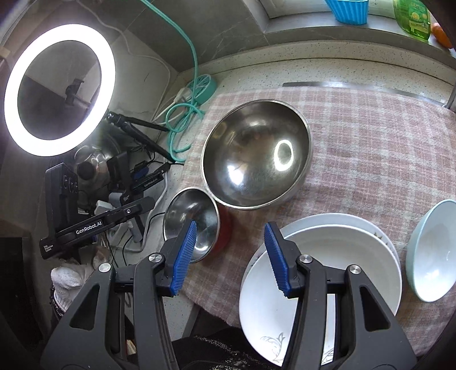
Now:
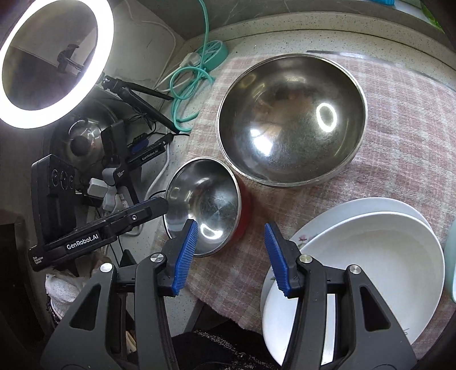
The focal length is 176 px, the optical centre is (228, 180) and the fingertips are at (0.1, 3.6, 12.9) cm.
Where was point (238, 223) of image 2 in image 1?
[217, 237]
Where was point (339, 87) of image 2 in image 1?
[294, 128]
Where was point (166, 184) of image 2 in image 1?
[165, 207]
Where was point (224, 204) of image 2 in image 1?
[211, 223]
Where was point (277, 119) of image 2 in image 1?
[247, 156]
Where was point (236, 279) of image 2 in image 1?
[223, 283]
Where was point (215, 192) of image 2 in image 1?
[204, 214]
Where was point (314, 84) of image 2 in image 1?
[275, 124]
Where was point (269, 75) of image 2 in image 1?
[239, 122]
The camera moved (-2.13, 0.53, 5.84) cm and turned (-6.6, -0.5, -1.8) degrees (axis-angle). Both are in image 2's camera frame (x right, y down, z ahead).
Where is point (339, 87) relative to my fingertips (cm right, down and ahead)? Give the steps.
In image 1: (294, 128)
Lens distortion: too large to triangulate
Depth: about 12.3 cm
Right of the camera: about 10.4 cm
Down from the camera: about -8.6 cm
From the fingertips = (right, down, depth) - fingertips = (10.4, -8.6, 12.3) - (0.1, 3.6, 12.9) = (10.3, -12.2, -0.6) cm
Between the fingers? no
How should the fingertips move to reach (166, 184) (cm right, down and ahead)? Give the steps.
In image 1: (165, 207)
Lens distortion: small
Without the rotation = (165, 207) rotated by (6.6, 0.5, 1.8) degrees = (167, 185)
Shift in x = 167 - 166 = 1 px, too small to triangulate
Depth: about 35.0 cm
Right of the camera: about -13.0 cm
Down from the camera: about 0.9 cm
From the fingertips = (right, down, depth) - fingertips = (-13.0, 0.9, 35.0) - (0.1, 3.6, 12.9) = (-13.1, -2.7, 22.1) cm
Between the fingers? no
